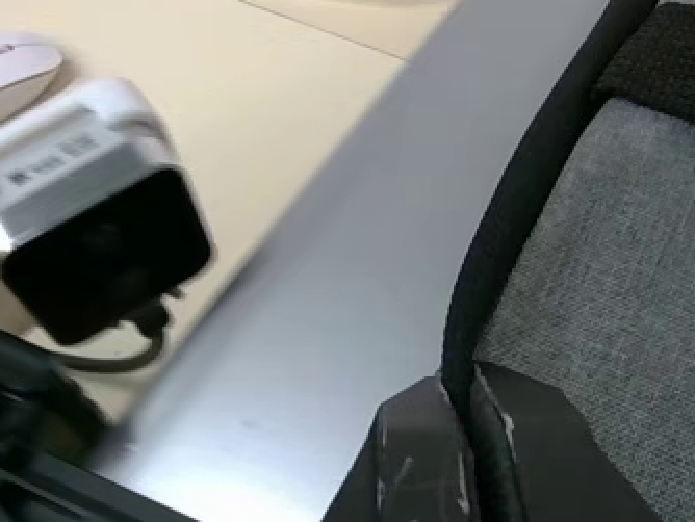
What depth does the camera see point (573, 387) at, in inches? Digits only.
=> 4.0
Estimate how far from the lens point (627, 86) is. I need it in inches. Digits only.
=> 5.3
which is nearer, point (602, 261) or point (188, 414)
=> point (602, 261)
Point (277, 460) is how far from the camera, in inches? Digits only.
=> 5.1
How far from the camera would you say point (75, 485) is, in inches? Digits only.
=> 4.5
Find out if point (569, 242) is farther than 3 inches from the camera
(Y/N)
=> Y
